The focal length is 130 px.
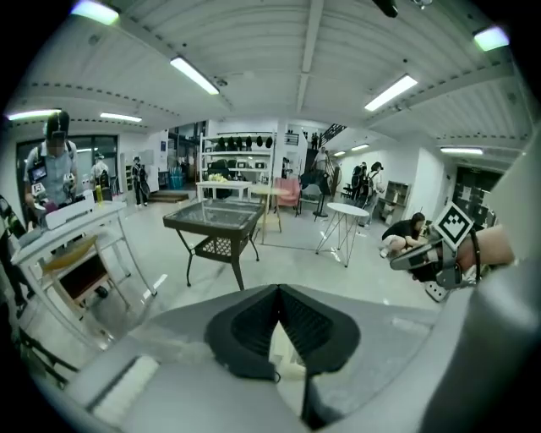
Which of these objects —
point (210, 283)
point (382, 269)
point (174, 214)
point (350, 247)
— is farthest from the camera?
point (350, 247)

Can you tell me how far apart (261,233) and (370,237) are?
7.004 feet

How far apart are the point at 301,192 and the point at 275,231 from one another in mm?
1321

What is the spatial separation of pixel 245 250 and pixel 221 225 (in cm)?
96.5

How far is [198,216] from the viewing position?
2.575ft

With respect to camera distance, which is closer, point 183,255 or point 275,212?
point 183,255

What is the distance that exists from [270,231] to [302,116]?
3128 millimetres

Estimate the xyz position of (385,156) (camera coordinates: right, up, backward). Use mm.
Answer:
(3538, 1990, -3042)

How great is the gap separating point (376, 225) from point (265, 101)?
4357mm

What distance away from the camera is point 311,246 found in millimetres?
1803

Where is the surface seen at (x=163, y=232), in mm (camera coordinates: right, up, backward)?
(-1855, -213, -1747)

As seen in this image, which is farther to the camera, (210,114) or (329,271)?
(210,114)

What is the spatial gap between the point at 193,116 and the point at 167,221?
4404mm

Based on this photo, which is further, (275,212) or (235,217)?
(275,212)

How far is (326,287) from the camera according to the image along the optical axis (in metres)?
1.098

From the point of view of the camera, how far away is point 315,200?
9.180ft

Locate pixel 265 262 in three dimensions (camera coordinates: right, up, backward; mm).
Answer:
(-95, -492, -1409)

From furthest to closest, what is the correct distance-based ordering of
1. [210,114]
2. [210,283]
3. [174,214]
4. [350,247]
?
[210,114], [350,247], [210,283], [174,214]

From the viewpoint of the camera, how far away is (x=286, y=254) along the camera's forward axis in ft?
5.209

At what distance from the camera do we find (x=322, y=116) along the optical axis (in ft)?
8.942

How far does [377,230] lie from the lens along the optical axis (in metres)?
2.541

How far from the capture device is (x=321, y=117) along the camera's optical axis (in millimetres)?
2740

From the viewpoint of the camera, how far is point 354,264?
1436 mm
